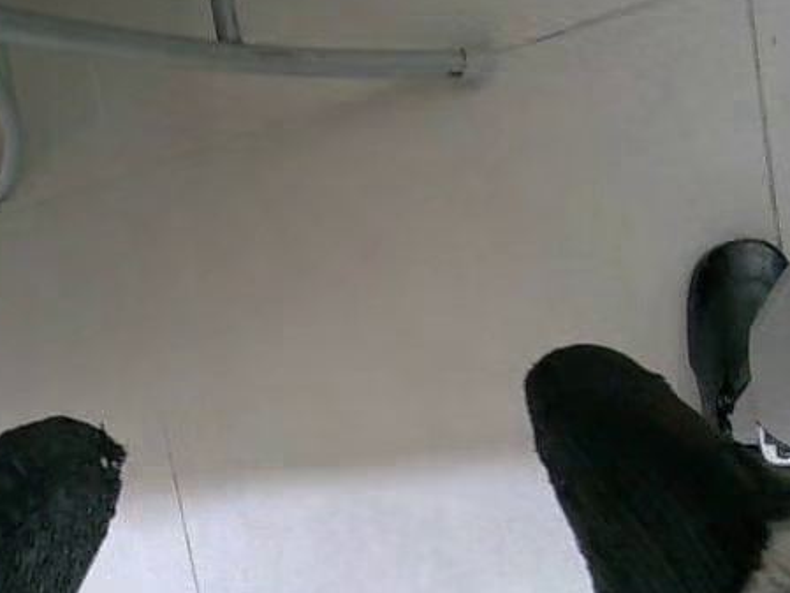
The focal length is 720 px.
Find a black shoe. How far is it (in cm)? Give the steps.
Position in the image: (738, 271)
Edges: (699, 392), (750, 240)
Span in pixels = sqrt((750 - 699)^2 + (392 - 240)^2) = 160 px
True span ≈ 12.4 cm
Distance = focal length * true span / span in pixels = 720 * 12.4 / 160 = 55.8 cm
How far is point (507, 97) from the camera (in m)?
0.622
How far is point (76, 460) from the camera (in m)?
0.087
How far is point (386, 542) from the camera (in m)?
0.728
